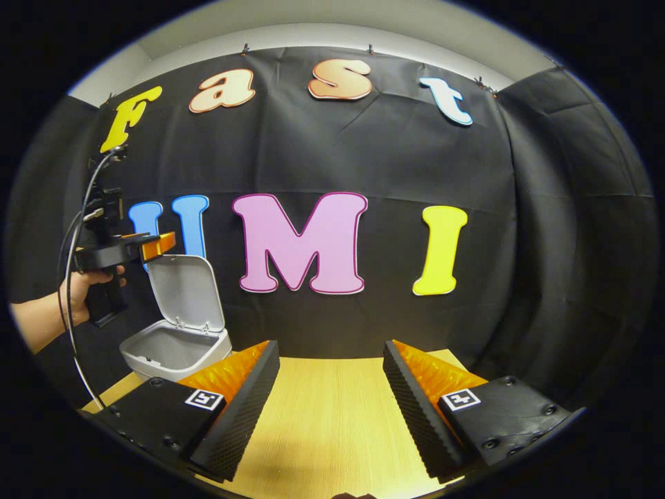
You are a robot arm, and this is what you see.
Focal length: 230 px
Camera-wise, point (467, 351) or point (316, 150), which is closer? -> point (316, 150)
What depth would a depth sensor at the camera report for point (345, 146)? In centimetres, please. Just the number. -> 55.0
Is point (193, 367) set back farther from the camera than point (338, 107)? -> no
What's the z-distance of point (352, 298) from the camera? In centimetres, please. Just the number. -> 59.8
If I'm looking through this camera, how far away is point (223, 186)? In centimetres, please. Just the number. -> 53.0
What's the length of the vector from point (223, 186) to point (352, 298)? In centimetres, please. Just the number. -> 50.3
Work out how far point (467, 351) is from point (338, 107). In centimetres, please. Just the number. -> 109.3
